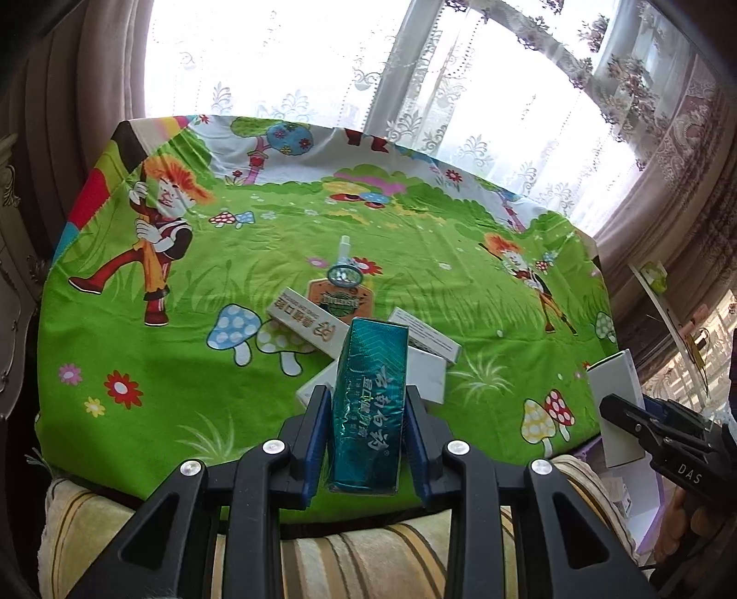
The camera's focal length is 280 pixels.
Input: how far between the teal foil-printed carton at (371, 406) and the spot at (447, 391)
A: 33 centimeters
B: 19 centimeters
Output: B
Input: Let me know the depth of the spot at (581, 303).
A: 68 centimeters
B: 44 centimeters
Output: B
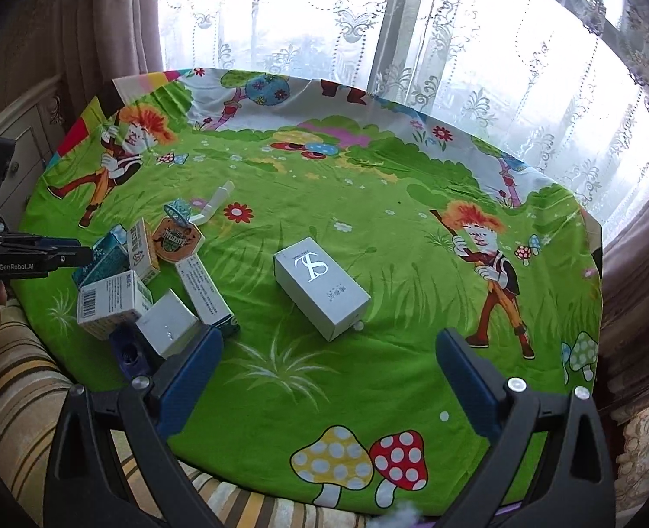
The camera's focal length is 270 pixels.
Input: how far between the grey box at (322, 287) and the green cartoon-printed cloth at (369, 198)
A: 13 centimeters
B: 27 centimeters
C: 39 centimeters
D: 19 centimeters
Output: D
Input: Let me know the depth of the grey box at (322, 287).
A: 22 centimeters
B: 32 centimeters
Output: A
